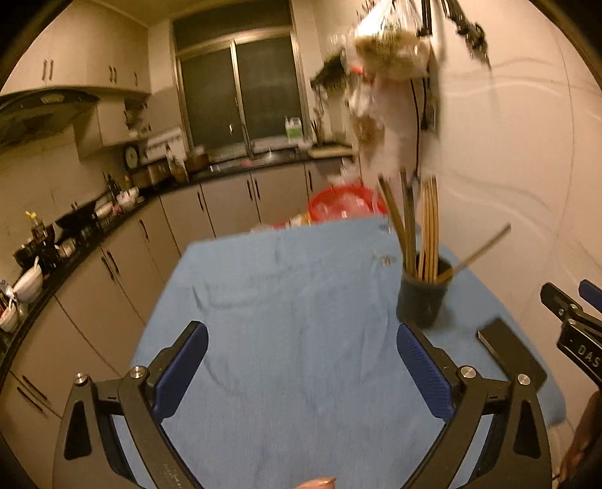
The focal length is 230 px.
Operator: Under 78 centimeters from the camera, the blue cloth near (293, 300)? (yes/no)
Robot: yes
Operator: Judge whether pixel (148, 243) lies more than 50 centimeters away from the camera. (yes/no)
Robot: yes
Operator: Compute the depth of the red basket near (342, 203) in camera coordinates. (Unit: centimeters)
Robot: 89.2
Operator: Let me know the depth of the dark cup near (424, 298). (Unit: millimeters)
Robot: 291
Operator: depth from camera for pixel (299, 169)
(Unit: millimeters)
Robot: 1484
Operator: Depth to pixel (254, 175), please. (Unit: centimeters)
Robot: 148.0
